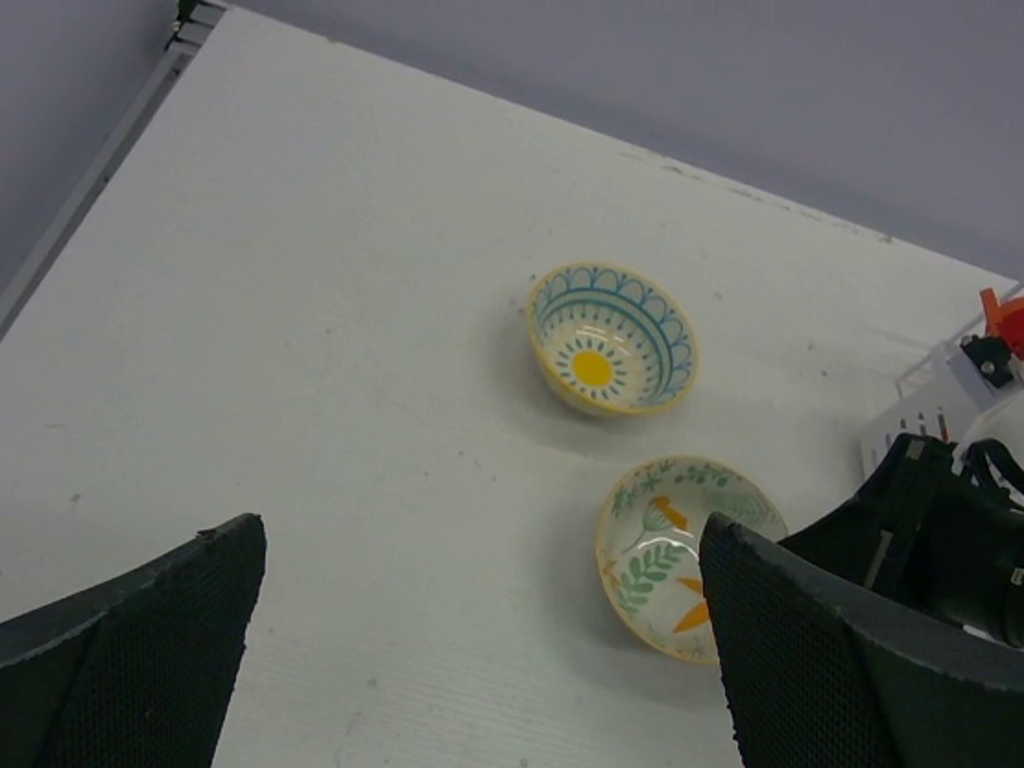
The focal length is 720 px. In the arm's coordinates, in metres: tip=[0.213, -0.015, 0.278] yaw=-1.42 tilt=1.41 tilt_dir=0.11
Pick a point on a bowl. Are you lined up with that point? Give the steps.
Bowl: pixel (655, 512)
Going straight down, the gripper lands at: (363, 765)
Error right in the picture ≈ 0.162 m
Error up in the picture ≈ 0.146 m
Picture right, in the arm's axes = (cos(yaw), sin(yaw)) = (cos(-1.42), sin(-1.42)) = (0.150, -0.989)
Picture up, in the arm's axes = (-sin(yaw), cos(yaw)) = (0.989, 0.150)
Move = error right * picture right + error up * picture up = 0.162 * (0.150, -0.989) + 0.146 * (0.989, 0.150) = (0.169, -0.138) m
Goal = tip + move = (0.213, -0.015) + (0.169, -0.138) = (0.382, -0.153) m
Length of the move = sqrt(0.169^2 + (-0.138)^2) = 0.218 m
Lined up (within 0.02 m)? 0.218 >= 0.02, so no
